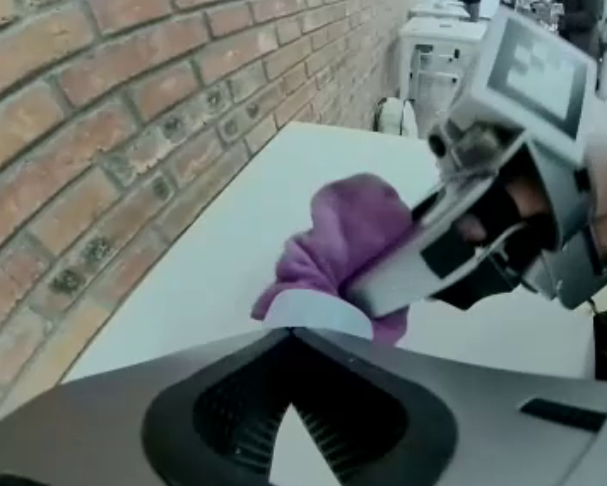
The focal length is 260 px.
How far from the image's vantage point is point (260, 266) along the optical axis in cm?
36.9

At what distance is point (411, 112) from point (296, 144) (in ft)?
4.139

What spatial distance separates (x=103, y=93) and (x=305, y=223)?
0.329 metres

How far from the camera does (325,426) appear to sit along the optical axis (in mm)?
92

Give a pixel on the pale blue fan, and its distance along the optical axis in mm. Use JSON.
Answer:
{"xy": [317, 310], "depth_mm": 133}

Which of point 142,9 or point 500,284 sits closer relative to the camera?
point 500,284

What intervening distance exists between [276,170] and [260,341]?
0.431m

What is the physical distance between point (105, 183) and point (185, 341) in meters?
0.222

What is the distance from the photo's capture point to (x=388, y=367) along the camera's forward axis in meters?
0.078

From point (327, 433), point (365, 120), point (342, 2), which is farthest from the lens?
point (365, 120)

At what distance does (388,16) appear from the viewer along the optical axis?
4.195 ft

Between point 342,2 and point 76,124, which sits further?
point 342,2

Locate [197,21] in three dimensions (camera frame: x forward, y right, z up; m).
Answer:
(0.280, -0.155, 0.324)

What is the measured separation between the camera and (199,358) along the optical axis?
80 mm

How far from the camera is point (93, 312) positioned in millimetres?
292

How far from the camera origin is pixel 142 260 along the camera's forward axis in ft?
1.142

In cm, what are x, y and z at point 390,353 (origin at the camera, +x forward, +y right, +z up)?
(8.6, 3.0, -3.8)

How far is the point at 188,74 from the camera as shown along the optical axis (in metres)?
0.309
